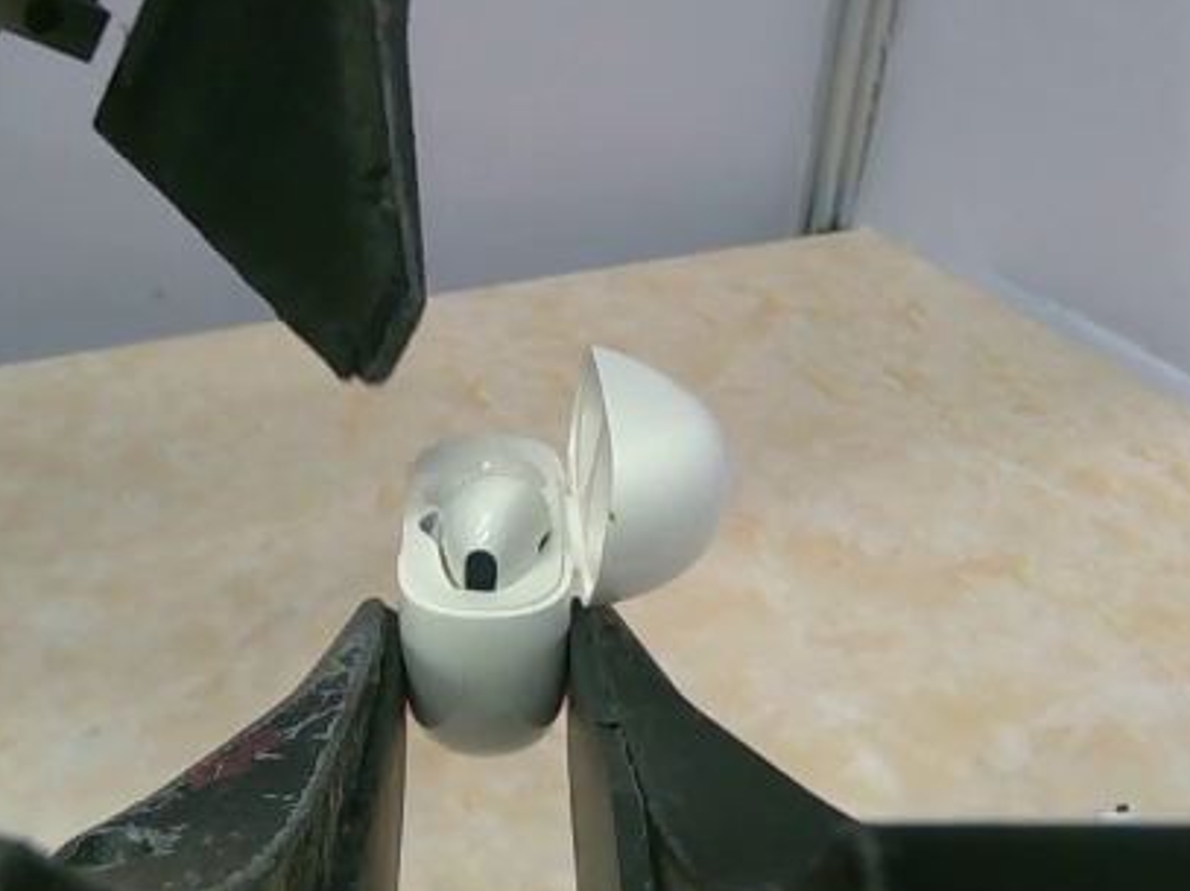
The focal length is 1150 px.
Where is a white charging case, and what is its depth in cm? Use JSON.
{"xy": [633, 498], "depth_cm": 12.6}
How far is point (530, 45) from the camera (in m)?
0.759
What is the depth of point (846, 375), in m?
0.675
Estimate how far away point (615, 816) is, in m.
0.091
